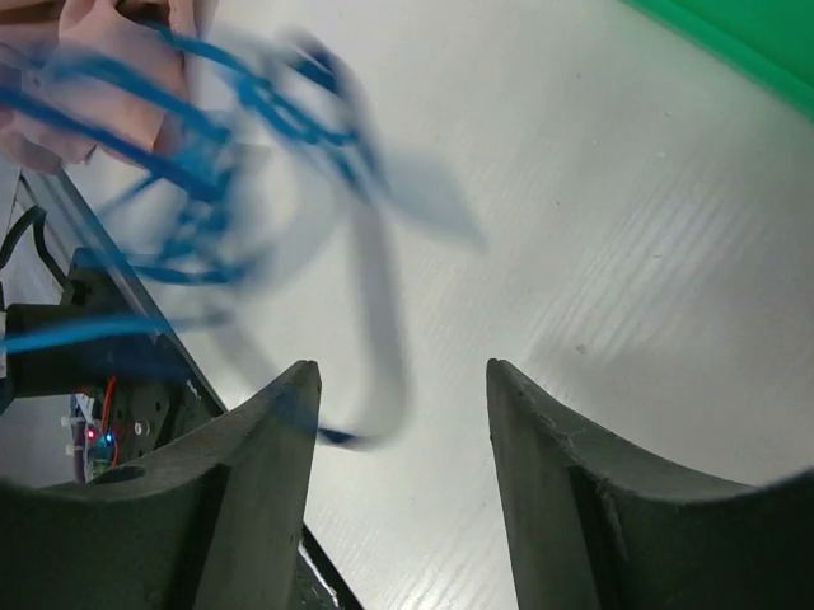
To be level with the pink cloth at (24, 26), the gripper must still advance 326 mm.
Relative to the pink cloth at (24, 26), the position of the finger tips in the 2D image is lower.
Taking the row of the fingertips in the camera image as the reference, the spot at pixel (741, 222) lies above it.
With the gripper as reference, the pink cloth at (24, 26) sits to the left.
